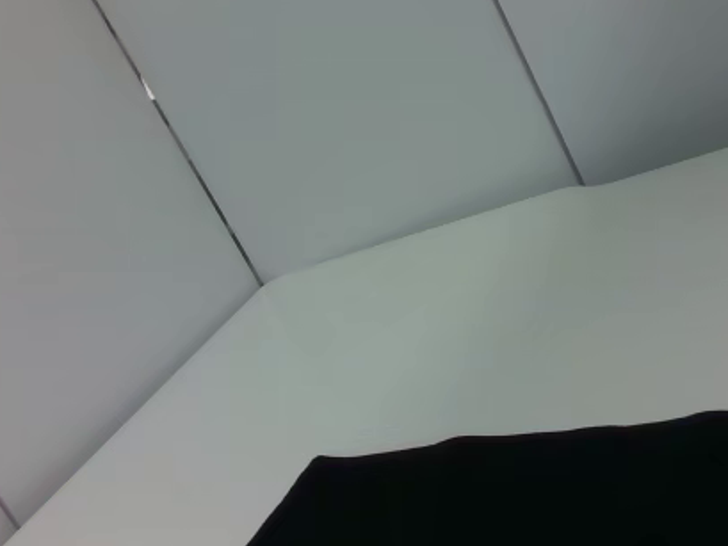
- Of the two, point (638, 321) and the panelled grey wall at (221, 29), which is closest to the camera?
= point (638, 321)
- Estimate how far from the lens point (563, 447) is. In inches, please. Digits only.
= 23.4
